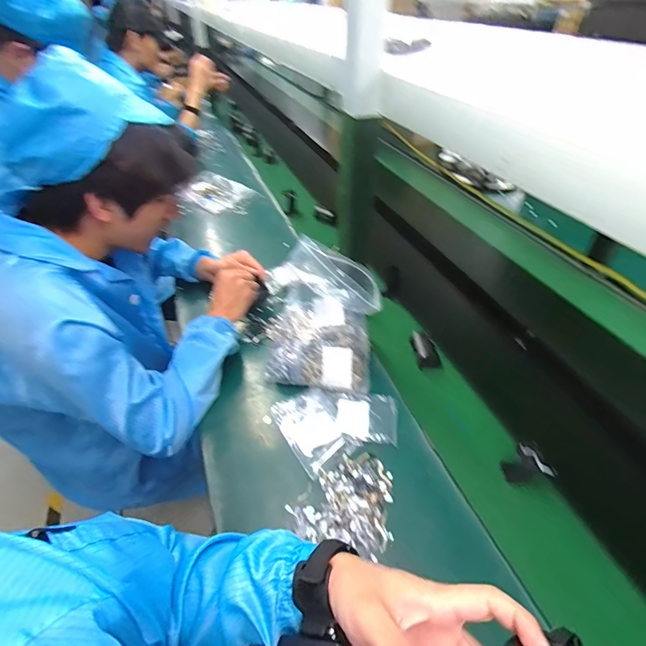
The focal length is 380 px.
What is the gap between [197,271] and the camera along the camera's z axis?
34.67 inches

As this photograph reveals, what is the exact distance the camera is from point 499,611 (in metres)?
0.268

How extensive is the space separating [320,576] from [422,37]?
0.779 m

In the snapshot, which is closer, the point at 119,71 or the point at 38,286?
the point at 38,286

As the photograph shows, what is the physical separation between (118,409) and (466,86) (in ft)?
2.696

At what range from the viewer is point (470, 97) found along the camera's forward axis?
71.2cm

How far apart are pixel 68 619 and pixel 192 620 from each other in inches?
6.29

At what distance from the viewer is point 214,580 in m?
0.373

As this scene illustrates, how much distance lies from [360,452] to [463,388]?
0.244 metres

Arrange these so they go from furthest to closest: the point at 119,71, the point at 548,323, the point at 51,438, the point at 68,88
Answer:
the point at 119,71
the point at 548,323
the point at 51,438
the point at 68,88

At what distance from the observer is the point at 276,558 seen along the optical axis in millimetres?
356

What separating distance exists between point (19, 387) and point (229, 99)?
1.778 m

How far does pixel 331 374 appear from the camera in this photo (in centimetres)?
66.0

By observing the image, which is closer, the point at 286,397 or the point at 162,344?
the point at 286,397

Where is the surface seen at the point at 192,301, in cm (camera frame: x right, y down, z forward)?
(-30.9, -5.2, 90.6)

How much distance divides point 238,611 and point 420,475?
31.7cm

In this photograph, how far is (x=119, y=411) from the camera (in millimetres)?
562

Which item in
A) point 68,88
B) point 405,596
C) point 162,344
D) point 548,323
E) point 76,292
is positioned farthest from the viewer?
point 548,323

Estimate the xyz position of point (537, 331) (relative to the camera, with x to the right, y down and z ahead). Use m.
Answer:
(0.633, 0.026, 1.127)

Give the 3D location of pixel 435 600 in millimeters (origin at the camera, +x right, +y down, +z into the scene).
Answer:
(82, 203, 280)

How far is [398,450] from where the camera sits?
58.8 cm

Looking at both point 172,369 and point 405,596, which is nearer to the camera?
point 405,596

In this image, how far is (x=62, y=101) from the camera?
0.480m
